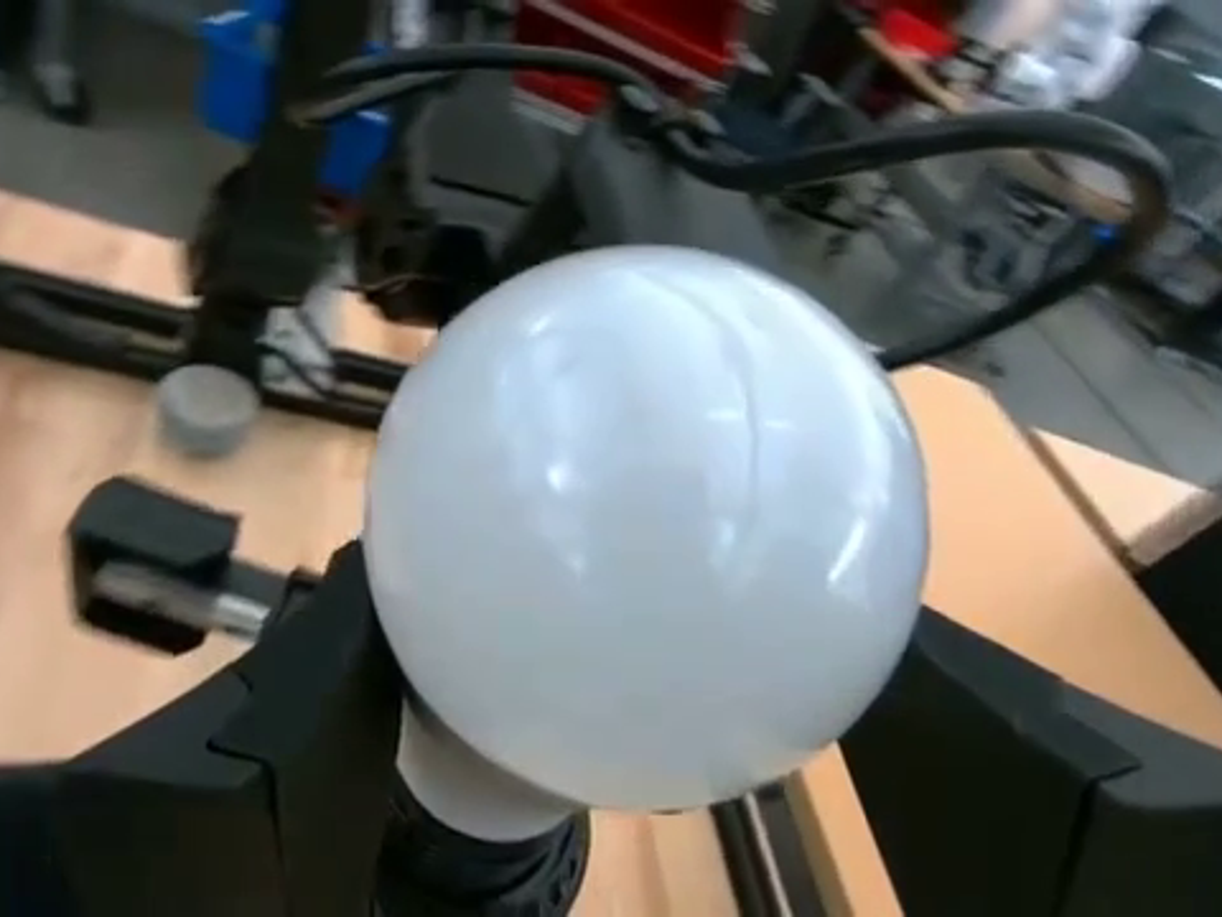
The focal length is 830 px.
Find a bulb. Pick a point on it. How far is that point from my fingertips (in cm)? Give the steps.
Where the fingertips would meet: pixel (623, 602), depth ≈ 10.9 cm
Bulb: pixel (645, 510), depth ≈ 7.4 cm
Ahead = object depth - fingertip depth = 7.4 - 10.9 = -3.5 cm
Right of the fingertips ≈ -0.1 cm
Down from the fingertips ≈ -1.4 cm
Distance = sqrt(ahead^2 + right^2 + down^2) = sqrt((-3.5)^2 + (-0.1)^2 + (-1.4)^2) = 3.8 cm
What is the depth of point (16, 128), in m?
1.92
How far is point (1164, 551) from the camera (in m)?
1.14
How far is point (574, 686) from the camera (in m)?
0.07
